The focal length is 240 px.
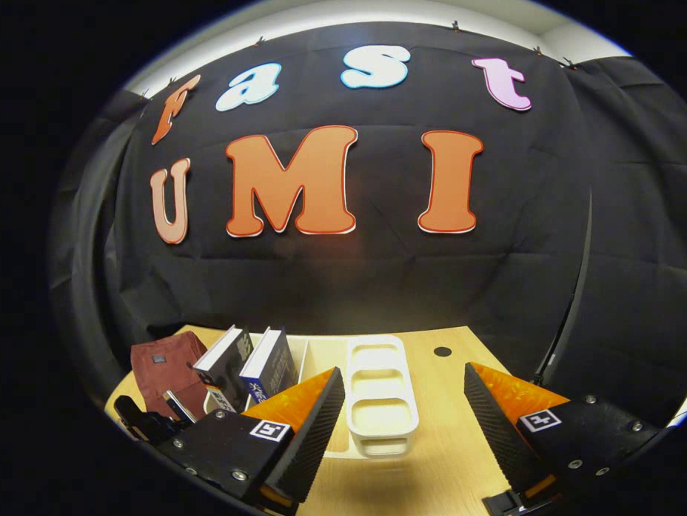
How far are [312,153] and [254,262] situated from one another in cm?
38.1

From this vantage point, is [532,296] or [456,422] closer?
[456,422]

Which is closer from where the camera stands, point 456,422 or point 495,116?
point 456,422

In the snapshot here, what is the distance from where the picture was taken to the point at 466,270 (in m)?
0.650

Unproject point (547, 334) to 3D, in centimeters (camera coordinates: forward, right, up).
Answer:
(64.5, 80.1, -35.5)

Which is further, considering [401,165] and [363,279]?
[363,279]

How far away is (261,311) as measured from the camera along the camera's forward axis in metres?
0.742

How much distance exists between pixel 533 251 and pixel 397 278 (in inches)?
18.43

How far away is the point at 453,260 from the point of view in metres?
0.643

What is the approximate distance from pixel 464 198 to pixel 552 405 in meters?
0.627

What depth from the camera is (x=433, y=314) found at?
0.714 meters

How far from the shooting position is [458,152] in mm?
529

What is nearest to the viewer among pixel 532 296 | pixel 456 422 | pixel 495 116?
pixel 456 422

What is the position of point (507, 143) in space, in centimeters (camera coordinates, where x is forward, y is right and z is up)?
(50.2, 45.8, 40.0)

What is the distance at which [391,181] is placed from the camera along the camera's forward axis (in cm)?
57.5

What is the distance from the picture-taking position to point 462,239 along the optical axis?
61.2 cm

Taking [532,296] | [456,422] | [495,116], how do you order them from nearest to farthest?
[456,422]
[495,116]
[532,296]

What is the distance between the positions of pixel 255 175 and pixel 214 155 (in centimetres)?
17.8

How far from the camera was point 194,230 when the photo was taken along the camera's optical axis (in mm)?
644

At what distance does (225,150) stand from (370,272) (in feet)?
1.970

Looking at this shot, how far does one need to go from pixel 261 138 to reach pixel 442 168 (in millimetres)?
502

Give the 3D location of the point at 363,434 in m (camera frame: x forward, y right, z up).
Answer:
(0.251, 0.011, -0.283)

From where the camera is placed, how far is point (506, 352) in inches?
27.19
